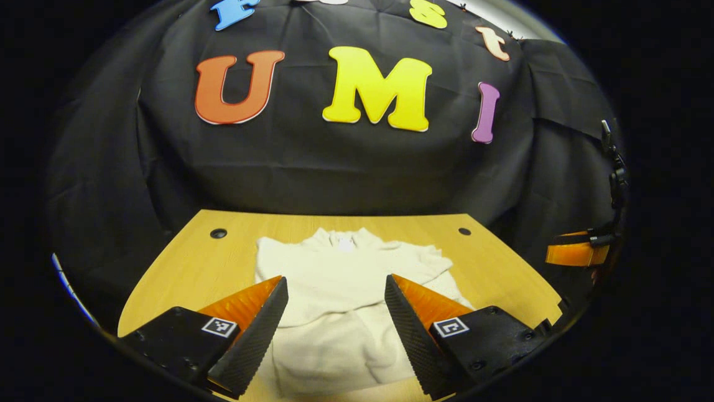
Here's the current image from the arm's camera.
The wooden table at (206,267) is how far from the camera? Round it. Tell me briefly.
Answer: 13 inches or so.
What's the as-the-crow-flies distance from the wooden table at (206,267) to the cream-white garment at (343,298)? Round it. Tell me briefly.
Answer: approx 12 inches
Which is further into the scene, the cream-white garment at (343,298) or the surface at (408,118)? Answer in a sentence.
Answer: It would be the surface at (408,118).
